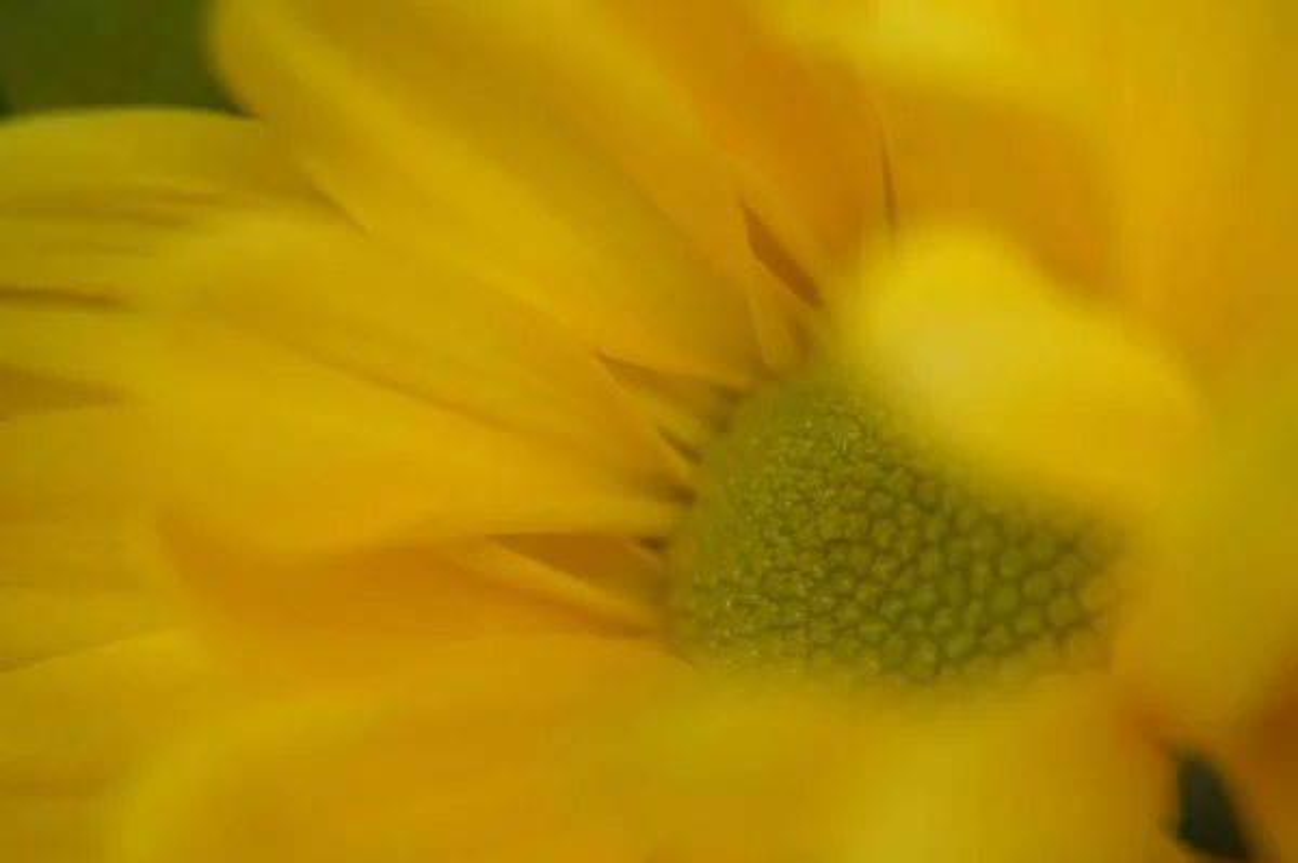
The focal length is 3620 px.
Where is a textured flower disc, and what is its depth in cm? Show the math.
Location: (870, 550)
Opposite edges: (697, 507), (1104, 615)
Size in the image = sqrt((1104 - 697)^2 + (615 - 507)^2) = 421 px
Actual size: about 1.3 cm
Distance = focal length * actual size / size in the image = 3620 * 1.3 / 421 = 11.2 cm
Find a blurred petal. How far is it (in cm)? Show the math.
Location: (383, 403)
Opposite edges: (163, 347), (678, 476)
Size in the image = sqrt((678 - 163)^2 + (476 - 347)^2) = 531 px
Actual size: about 1.5 cm
Distance = focal length * actual size / size in the image = 3620 * 1.5 / 531 = 10.2 cm
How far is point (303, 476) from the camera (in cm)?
10.2
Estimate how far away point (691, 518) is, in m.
0.114
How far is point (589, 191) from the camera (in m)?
0.107
